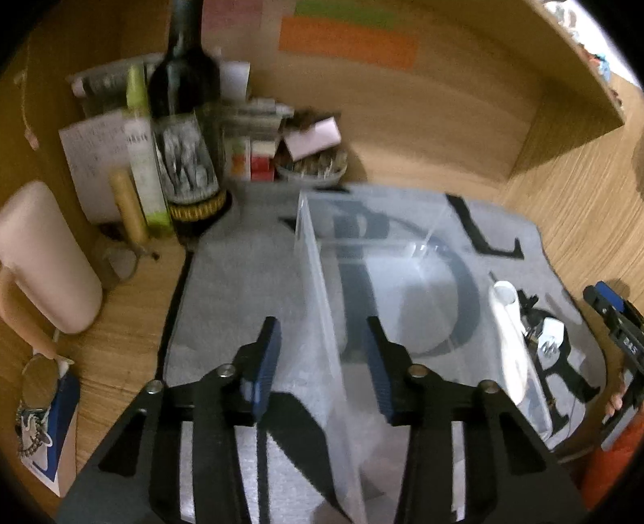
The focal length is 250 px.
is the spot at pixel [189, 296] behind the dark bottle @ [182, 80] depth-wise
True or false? True
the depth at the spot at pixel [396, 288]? 25.8 cm or so.
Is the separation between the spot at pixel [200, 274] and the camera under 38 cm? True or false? True
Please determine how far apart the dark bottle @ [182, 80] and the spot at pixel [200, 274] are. Somewhere around 18.3 cm.
